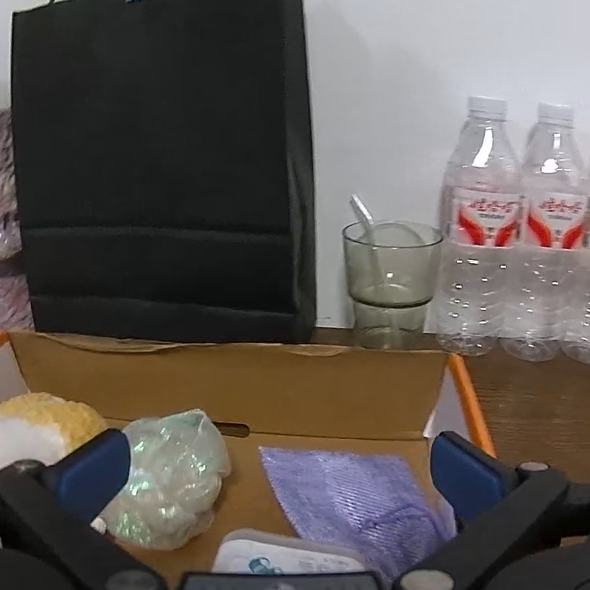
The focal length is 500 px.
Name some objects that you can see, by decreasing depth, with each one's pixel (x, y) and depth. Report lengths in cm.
glass cup: [392, 267], 39.3 cm
clear plastic water bottle: [481, 202], 37.1 cm
clear plastic water bottle: [550, 245], 37.1 cm
purple bubble wrap pouch: [374, 506], 25.1 cm
iridescent plastic bag: [179, 463], 25.1 cm

